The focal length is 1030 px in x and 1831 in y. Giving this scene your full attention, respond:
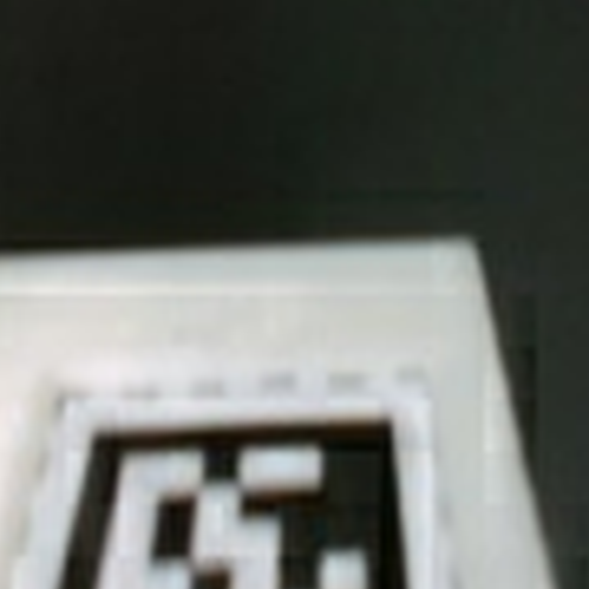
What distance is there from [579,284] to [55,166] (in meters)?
0.072

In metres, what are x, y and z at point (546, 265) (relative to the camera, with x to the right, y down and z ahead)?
(0.035, -0.002, 0.142)

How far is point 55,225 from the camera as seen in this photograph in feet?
0.455

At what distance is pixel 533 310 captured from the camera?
14.4 cm

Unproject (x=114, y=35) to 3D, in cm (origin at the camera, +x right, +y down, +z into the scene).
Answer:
(-2.3, -1.9, 13.4)

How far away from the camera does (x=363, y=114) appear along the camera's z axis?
13.7 cm

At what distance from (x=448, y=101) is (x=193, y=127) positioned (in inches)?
1.34

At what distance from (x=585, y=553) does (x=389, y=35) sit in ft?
0.174

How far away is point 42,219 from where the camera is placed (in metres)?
0.138

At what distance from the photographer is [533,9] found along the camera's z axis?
13.5 cm

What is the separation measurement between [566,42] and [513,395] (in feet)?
0.096

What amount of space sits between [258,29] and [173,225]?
0.019m

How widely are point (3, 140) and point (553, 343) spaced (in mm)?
76

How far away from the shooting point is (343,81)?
0.136 meters

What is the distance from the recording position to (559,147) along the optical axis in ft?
0.456

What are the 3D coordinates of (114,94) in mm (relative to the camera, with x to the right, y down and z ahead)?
(-23, -15, 135)

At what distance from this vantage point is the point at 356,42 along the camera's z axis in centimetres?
13.5

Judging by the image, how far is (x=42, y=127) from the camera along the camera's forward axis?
0.136 metres
